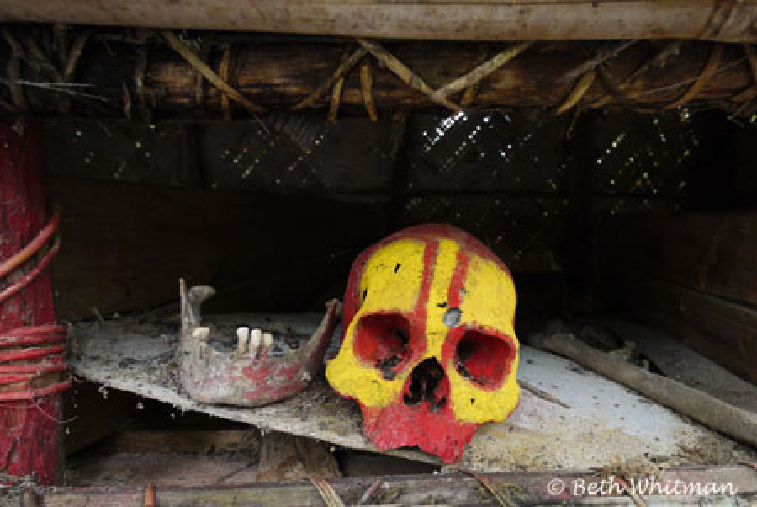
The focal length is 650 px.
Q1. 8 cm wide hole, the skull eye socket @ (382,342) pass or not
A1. Yes

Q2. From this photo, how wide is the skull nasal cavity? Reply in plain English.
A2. 2.6 cm, roughly.

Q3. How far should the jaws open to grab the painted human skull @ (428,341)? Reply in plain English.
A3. About 11.8 cm.

